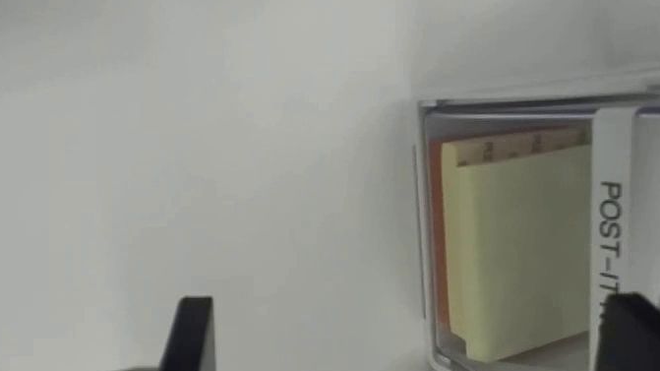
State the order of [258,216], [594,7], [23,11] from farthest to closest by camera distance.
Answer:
[594,7], [258,216], [23,11]

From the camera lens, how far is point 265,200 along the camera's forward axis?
10.54 inches

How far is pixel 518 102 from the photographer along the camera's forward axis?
0.256 metres

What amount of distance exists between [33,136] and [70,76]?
0.023m

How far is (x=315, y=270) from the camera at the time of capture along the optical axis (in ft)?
0.921

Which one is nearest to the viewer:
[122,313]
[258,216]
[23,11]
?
[23,11]

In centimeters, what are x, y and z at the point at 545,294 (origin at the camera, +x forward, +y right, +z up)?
(27.3, 7.9, -4.1)

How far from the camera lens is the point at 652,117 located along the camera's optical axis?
0.628 feet

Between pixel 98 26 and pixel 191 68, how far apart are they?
0.034 m

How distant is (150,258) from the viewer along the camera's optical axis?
24.8 cm

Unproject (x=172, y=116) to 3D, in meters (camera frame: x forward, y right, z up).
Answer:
(0.248, -0.055, 0.024)

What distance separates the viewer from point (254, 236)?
26.7cm

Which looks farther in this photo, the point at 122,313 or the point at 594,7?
the point at 594,7

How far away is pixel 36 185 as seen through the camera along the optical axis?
228 millimetres

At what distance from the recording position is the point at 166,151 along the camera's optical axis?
24.8 cm

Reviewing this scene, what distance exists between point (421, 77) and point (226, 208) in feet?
0.317

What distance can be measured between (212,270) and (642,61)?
0.751 ft

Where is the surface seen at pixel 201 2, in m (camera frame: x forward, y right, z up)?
(0.250, -0.045, 0.063)

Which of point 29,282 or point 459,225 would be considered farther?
point 459,225

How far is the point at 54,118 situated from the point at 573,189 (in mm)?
183

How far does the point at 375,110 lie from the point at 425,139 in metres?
0.024

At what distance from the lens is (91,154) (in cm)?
23.5

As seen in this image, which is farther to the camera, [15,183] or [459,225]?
[459,225]
